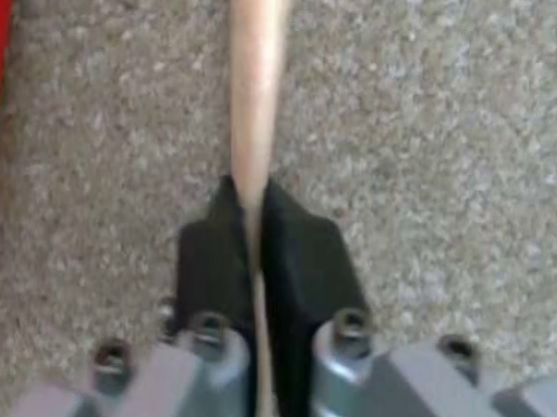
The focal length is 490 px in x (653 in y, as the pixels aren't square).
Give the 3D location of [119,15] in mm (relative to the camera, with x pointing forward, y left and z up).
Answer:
(129, 44, 40)

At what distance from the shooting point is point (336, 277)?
0.107 meters

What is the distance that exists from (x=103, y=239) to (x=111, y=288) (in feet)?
0.036

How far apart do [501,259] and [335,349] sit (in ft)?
0.252

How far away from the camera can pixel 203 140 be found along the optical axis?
0.445ft

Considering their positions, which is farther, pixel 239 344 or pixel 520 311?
pixel 520 311

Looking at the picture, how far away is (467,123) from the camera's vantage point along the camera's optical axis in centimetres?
14.4

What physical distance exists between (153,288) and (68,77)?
0.051m

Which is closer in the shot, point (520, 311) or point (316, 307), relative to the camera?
point (316, 307)

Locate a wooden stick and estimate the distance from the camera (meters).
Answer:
(261, 25), 0.129 meters

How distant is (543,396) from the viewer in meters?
0.082

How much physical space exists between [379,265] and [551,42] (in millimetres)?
65

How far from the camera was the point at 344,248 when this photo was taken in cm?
11.3

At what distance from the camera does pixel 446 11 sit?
0.460 feet

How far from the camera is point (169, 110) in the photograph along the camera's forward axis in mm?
133

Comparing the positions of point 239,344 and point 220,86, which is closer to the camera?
point 239,344

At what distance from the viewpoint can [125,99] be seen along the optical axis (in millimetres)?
131

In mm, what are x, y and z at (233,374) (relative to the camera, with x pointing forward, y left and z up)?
(89, 9, -23)
